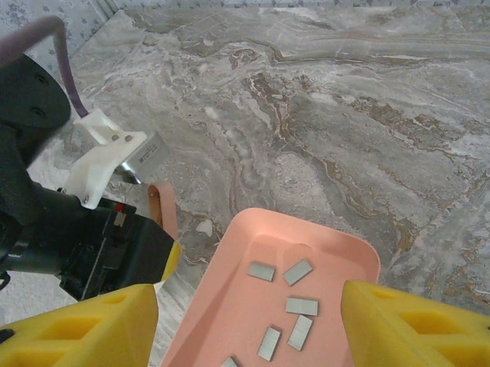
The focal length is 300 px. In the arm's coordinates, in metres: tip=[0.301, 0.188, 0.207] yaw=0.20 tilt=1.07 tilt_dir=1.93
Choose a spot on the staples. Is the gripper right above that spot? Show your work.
Staples: pixel (295, 306)
Going straight down, the gripper lands at: (314, 353)
Error right in the image ≈ -0.011 m
Error up in the image ≈ 0.036 m
Image right, in the arm's axes = (cos(yaw), sin(yaw)) = (cos(0.20), sin(0.20)) = (0.980, 0.199)
Image up, in the arm's axes = (-sin(yaw), cos(yaw)) = (-0.199, 0.980)
Move = error right × image right + error up × image up = -0.011 × (0.980, 0.199) + 0.036 × (-0.199, 0.980) = (-0.018, 0.033) m
Goal = tip + move = (0.301, 0.188) + (-0.018, 0.033) = (0.283, 0.221) m
Distance to move = √((-0.018)² + 0.033²) = 0.038 m
Lined up (within 0.02 m)? 0.038 ≥ 0.02, so no
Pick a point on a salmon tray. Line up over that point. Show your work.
Salmon tray: pixel (337, 264)
Going straight down, the gripper lands at: (314, 353)
Error right in the image ≈ 0.031 m
Error up in the image ≈ 0.070 m
Image right, in the arm's axes = (cos(yaw), sin(yaw)) = (cos(0.20), sin(0.20)) = (0.980, 0.199)
Image up, in the arm's axes = (-sin(yaw), cos(yaw)) = (-0.199, 0.980)
Move = error right × image right + error up × image up = 0.031 × (0.980, 0.199) + 0.070 × (-0.199, 0.980) = (0.016, 0.075) m
Goal = tip + move = (0.301, 0.188) + (0.016, 0.075) = (0.317, 0.263) m
Distance to move = √(0.016² + 0.075²) = 0.077 m
Already lined up (within 0.02 m)? 0.077 ≥ 0.02, so no
